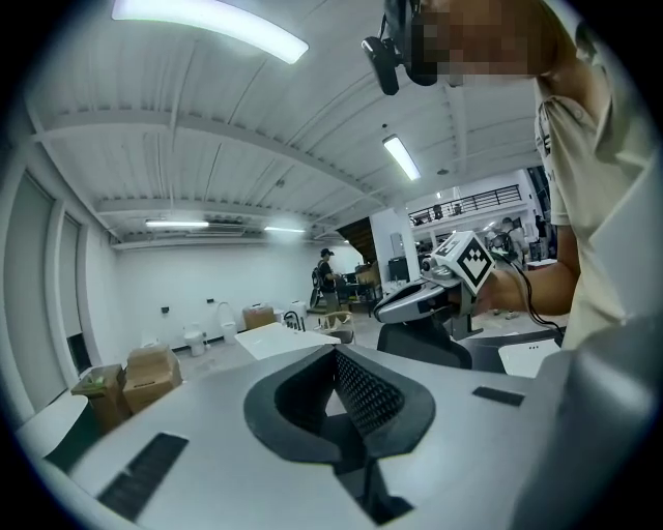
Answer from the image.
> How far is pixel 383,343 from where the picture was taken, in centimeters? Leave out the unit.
79.4
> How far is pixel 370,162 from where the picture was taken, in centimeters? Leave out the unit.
227.9
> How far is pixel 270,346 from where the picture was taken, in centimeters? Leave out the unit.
141.2
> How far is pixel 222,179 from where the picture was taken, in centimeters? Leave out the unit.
211.5
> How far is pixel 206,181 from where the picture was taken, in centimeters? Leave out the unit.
201.6
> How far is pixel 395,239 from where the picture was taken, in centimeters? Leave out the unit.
481.3
